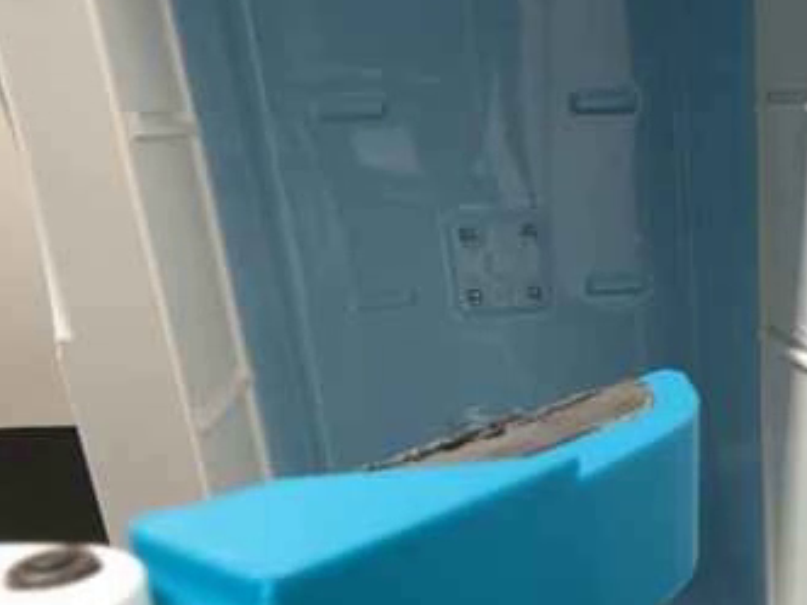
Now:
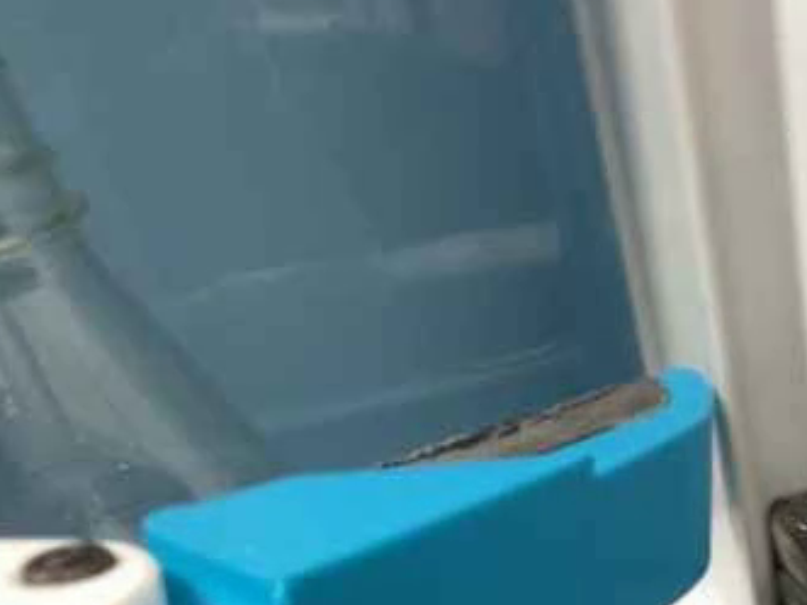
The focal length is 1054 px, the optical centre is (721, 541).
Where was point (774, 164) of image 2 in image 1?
out of view
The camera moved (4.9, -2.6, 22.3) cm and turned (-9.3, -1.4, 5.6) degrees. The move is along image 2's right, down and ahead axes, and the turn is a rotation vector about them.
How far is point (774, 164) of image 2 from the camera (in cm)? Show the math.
Match in image 1: out of view, so can't triangulate
Depth by eye ~ 15.8 cm
